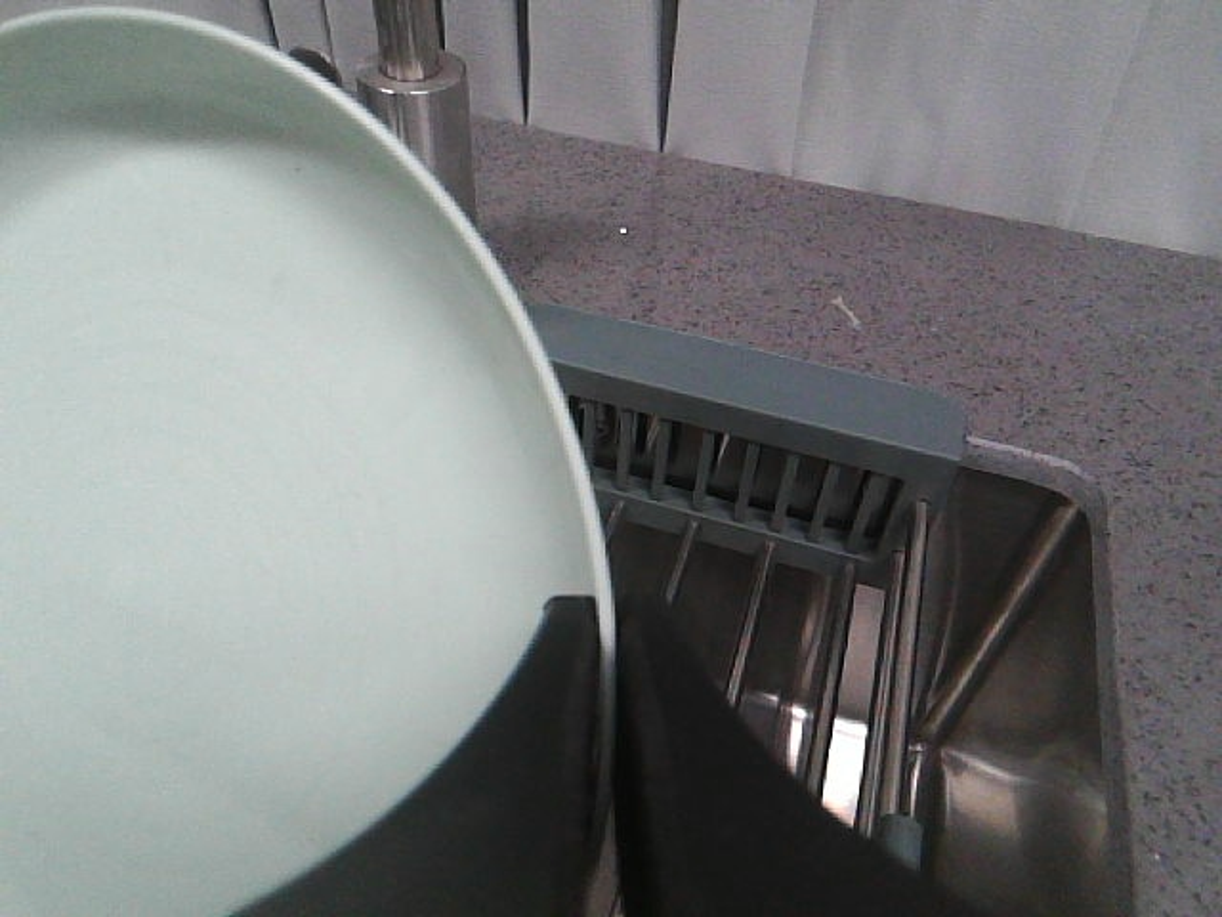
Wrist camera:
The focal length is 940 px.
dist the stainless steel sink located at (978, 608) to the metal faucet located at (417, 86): 31 centimeters
